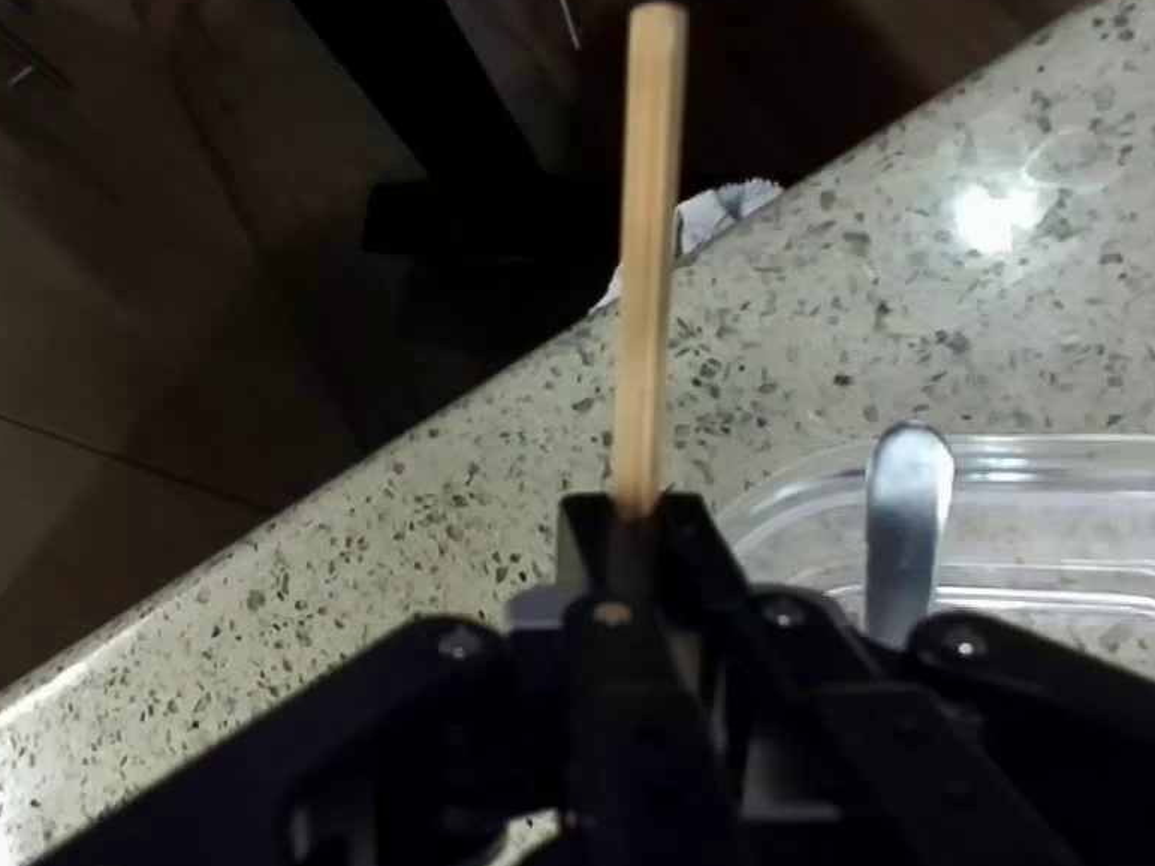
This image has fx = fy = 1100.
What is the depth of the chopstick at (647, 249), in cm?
15.1
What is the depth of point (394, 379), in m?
1.19
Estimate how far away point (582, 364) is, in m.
0.28
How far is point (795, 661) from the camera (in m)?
0.12
